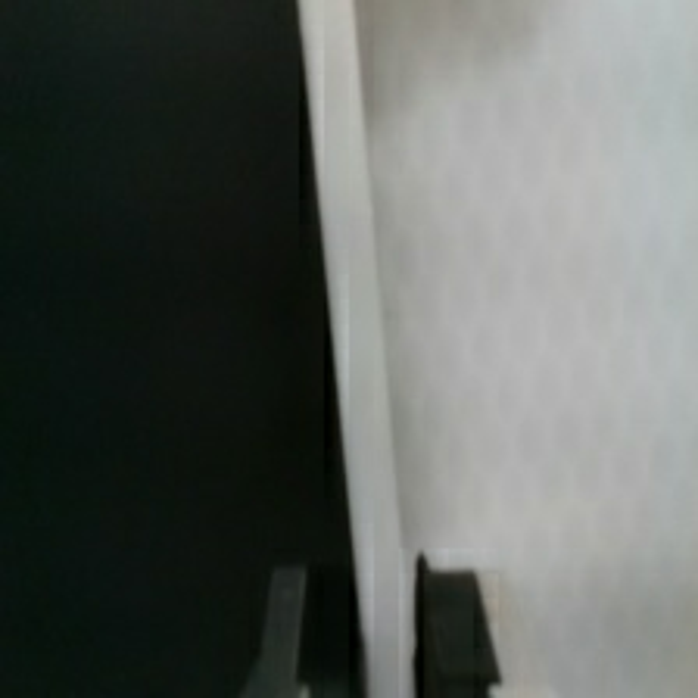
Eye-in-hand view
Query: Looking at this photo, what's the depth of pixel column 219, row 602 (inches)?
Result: 4
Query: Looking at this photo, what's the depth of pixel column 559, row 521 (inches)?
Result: 4
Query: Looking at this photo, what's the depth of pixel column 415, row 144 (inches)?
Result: 4
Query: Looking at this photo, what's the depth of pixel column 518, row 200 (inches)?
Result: 4
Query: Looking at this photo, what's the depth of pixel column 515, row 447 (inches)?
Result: 4
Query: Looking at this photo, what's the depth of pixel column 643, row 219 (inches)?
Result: 4
